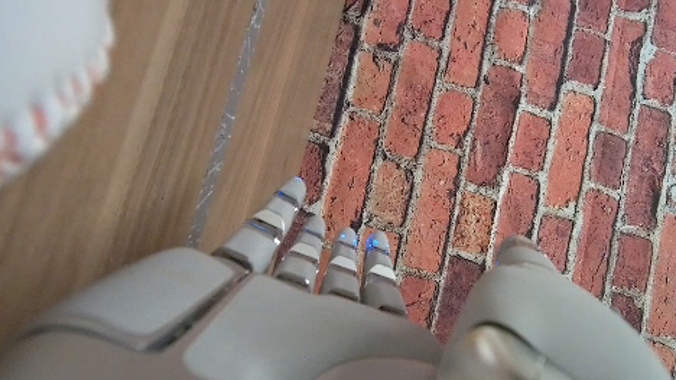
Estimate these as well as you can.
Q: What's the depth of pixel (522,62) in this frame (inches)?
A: The camera is 20.4 inches from pixel (522,62).
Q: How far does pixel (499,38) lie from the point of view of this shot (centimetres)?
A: Maybe 52.6 centimetres.
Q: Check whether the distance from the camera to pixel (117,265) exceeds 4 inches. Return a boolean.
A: True
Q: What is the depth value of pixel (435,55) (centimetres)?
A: Its depth is about 53.0 centimetres.
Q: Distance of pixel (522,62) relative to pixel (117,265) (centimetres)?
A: That's roughly 58.7 centimetres.
